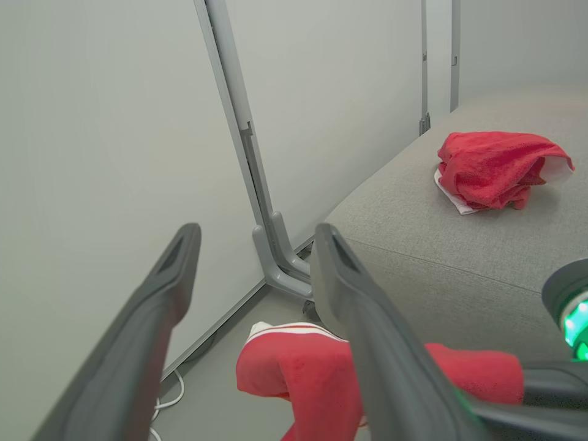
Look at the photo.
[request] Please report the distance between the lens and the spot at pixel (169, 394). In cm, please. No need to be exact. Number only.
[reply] 68
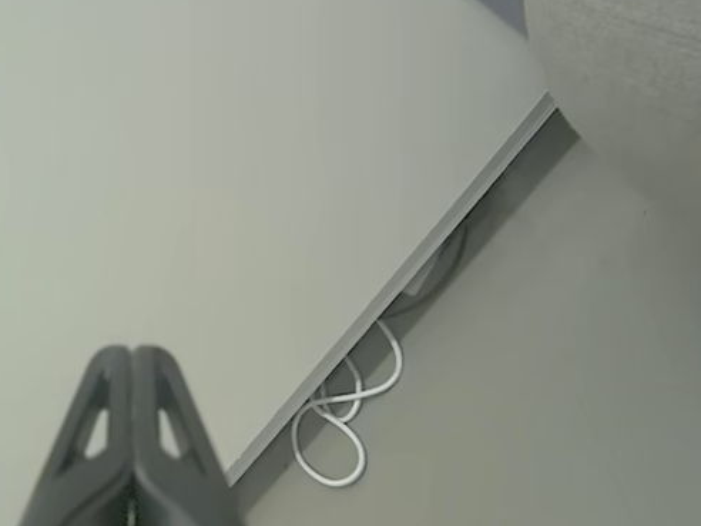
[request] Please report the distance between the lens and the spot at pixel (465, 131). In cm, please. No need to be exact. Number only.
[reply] 77
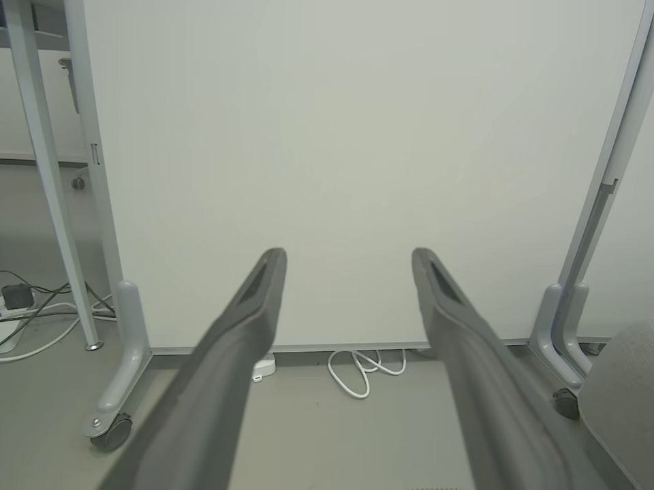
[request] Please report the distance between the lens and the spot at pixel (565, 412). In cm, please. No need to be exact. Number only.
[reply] 70
